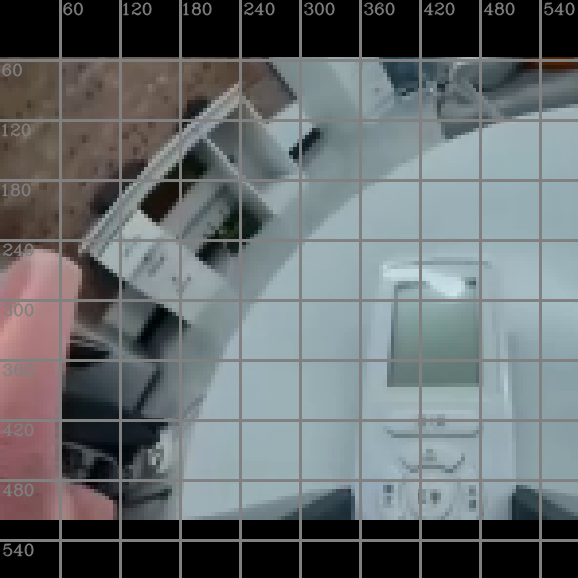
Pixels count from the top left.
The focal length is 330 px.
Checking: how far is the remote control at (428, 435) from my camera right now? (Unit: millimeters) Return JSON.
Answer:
{"estimate_mm": 88}
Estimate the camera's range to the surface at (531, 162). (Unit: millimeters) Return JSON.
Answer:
{"estimate_mm": 165}
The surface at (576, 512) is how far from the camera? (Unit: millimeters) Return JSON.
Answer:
{"estimate_mm": 45}
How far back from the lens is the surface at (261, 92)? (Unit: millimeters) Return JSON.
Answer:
{"estimate_mm": 2350}
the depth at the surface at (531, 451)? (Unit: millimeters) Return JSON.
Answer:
{"estimate_mm": 86}
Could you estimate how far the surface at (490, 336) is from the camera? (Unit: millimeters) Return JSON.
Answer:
{"estimate_mm": 89}
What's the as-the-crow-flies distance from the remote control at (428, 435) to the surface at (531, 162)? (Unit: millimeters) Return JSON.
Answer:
{"estimate_mm": 186}
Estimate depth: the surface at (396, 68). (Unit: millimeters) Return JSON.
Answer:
{"estimate_mm": 2054}
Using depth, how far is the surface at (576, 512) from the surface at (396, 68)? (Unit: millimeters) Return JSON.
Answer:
{"estimate_mm": 2637}
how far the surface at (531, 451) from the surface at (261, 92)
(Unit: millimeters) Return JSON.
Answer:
{"estimate_mm": 2708}
